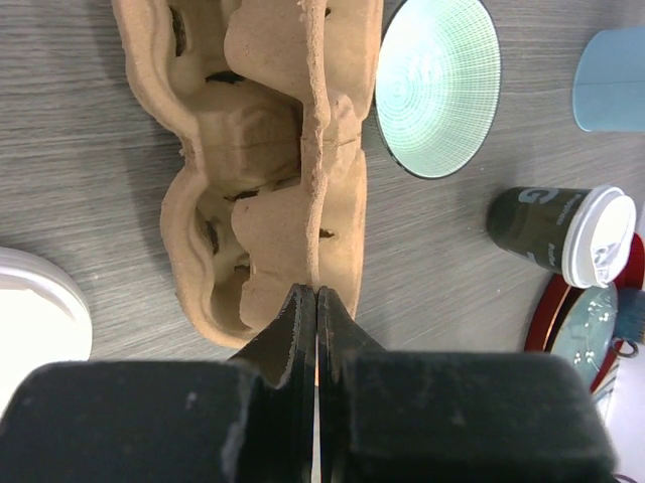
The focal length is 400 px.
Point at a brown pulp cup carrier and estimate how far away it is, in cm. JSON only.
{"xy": [249, 70], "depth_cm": 14.8}
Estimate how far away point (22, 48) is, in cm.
17.3
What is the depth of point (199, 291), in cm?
18.8
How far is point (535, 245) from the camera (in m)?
0.346
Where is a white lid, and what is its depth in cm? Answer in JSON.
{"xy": [603, 223], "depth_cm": 31.5}
